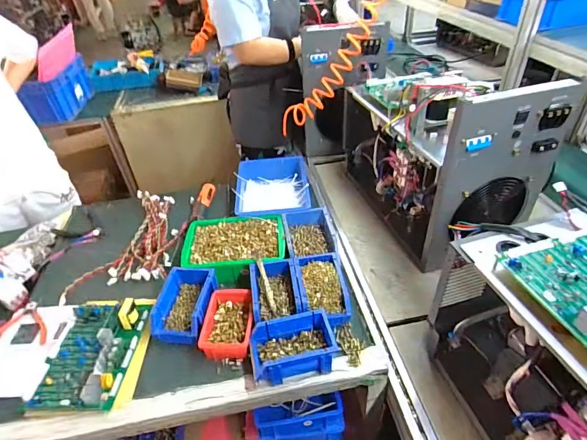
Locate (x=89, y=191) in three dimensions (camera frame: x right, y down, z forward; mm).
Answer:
(-1131, -157, 2105)

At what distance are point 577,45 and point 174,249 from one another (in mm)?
1434

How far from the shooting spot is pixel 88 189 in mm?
2100

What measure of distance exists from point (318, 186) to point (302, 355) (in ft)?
2.317

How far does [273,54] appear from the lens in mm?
1252

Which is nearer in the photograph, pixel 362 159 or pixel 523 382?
pixel 523 382

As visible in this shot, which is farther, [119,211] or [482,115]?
[119,211]

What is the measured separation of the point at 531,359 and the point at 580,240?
7.47 inches

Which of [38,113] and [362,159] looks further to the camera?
[38,113]

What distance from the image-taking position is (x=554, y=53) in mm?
1132

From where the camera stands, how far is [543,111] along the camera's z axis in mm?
716

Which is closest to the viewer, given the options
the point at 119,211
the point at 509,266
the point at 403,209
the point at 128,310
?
the point at 509,266

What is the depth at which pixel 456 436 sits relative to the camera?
63.6 cm

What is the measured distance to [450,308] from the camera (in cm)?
69.9

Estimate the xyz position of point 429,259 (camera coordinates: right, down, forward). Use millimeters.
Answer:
(329, 96, 905)

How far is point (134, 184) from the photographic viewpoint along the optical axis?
6.689 feet

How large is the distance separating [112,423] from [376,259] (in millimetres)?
678

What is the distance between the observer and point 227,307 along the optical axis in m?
0.830

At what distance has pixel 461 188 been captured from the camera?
0.790 meters

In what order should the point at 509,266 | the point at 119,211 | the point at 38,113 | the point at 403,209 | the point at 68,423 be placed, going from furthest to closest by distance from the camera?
the point at 38,113, the point at 119,211, the point at 403,209, the point at 68,423, the point at 509,266

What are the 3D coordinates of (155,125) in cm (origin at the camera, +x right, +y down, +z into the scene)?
(-67.5, -46.4, 186.5)

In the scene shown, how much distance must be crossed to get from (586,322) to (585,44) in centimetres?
121.6

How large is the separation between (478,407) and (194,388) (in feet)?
1.756
